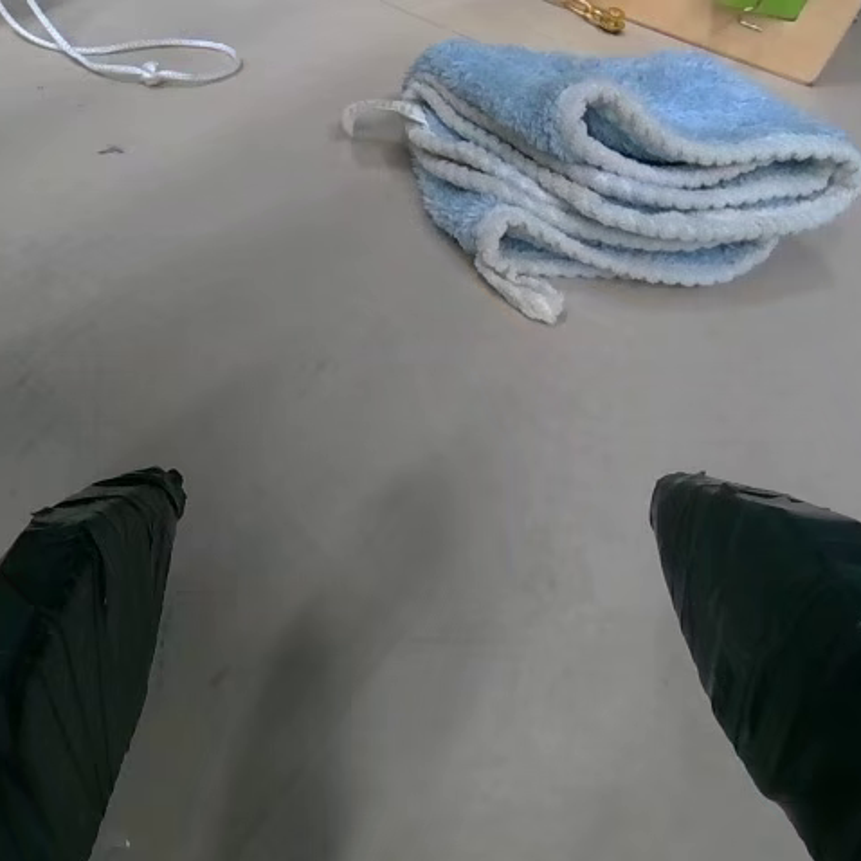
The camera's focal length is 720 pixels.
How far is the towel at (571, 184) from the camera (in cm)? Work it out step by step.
Real size ≈ 14.6 cm
Edge pixels: (417, 177), (853, 198)
Size in pixels = √((853 - 417)² + (198 - 177)²) = 437 px
Depth = focal length · real size / size in pixels = 720 · 14.6 / 437 = 24.1 cm
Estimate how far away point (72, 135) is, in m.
0.25
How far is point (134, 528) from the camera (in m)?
0.09
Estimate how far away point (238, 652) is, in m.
0.14
